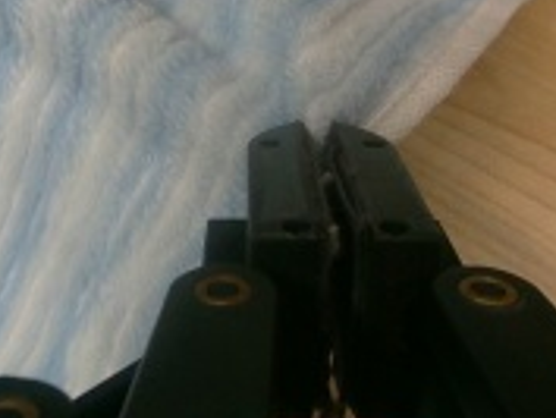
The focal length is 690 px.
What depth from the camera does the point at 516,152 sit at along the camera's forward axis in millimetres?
167

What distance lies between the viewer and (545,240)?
0.530 ft

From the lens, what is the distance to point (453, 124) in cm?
16.8

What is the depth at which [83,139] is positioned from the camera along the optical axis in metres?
0.161

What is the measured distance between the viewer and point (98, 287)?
0.492ft

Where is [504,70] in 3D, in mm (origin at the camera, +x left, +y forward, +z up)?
(-57, 172, 35)

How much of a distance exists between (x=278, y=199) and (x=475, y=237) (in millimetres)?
85

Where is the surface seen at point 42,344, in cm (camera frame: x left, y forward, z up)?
(5.0, 14.4, -2.8)

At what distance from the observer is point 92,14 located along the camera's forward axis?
16.4 cm

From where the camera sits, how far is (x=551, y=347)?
6.6 cm

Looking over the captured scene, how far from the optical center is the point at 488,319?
2.76 inches

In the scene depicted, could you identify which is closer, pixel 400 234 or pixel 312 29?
pixel 400 234

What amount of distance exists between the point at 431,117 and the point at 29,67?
100 millimetres

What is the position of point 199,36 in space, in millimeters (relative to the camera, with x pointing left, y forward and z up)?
(20, 166, 43)

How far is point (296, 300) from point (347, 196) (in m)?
0.018

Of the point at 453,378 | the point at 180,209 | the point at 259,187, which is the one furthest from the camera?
the point at 180,209

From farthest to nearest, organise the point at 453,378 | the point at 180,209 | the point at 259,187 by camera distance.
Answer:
the point at 180,209, the point at 259,187, the point at 453,378

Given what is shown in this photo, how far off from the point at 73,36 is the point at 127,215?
0.047 m

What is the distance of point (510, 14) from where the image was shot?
0.565ft

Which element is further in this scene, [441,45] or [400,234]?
[441,45]

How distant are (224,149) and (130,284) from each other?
0.037 m

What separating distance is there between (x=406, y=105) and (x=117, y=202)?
72 mm

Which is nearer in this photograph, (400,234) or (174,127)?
(400,234)
